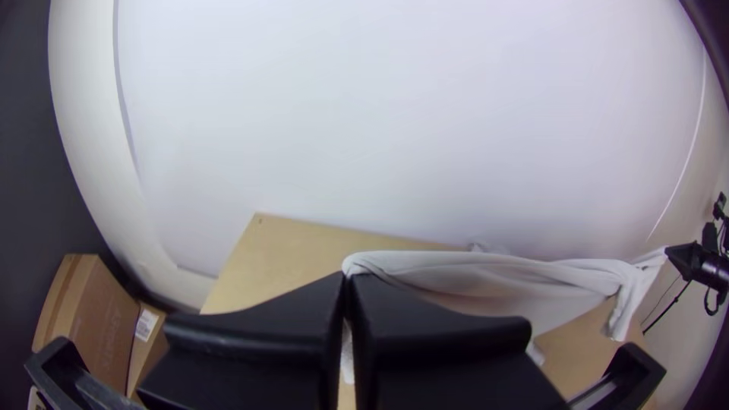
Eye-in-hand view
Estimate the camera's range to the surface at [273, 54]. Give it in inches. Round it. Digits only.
15
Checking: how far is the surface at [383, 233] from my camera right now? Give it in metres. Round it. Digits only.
0.60
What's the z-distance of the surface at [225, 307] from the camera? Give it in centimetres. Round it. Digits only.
39
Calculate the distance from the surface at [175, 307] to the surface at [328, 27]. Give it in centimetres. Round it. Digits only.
142
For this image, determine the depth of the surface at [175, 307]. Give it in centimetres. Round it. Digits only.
110
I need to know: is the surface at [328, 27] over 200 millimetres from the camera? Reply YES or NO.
YES
